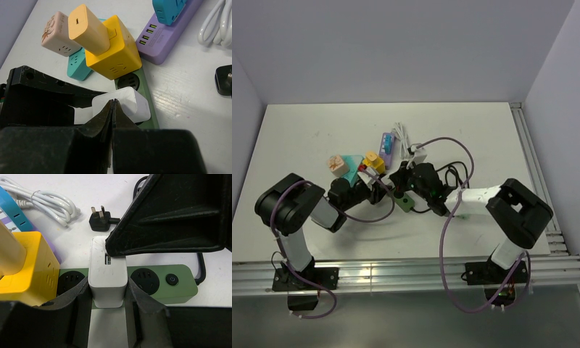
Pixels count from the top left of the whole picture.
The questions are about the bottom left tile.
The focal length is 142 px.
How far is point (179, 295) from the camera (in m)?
0.169
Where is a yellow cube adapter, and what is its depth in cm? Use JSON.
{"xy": [34, 268], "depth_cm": 11.2}
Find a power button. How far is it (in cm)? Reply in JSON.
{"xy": [172, 280], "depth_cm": 17.7}
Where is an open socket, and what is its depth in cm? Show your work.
Pixel: (145, 278)
Edges: (136, 269), (157, 290)
Size in the image = sqrt((157 - 136)^2 + (290 - 269)^2) = 30 px
True size ≈ 3.5 cm
Distance from the camera = focal length * true size / size in the image = 142 * 3.5 / 30 = 16.6 cm
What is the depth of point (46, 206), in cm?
25.0
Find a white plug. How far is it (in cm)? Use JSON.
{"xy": [108, 271], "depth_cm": 11.5}
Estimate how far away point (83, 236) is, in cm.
24.9
